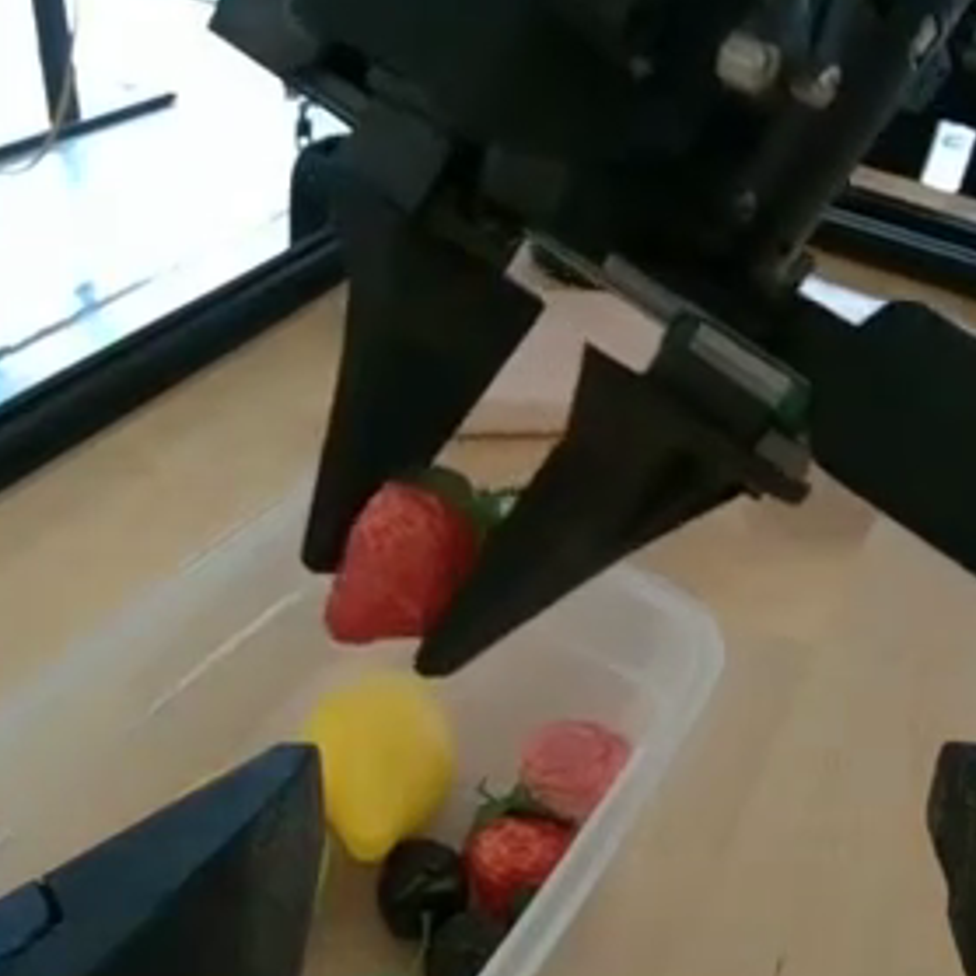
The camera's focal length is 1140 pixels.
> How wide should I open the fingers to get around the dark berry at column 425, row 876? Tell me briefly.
Close to 22 millimetres.
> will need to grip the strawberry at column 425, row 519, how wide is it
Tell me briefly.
That'd be about 25 millimetres.
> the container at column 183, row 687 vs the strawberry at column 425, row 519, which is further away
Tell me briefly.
The container, I'd say.
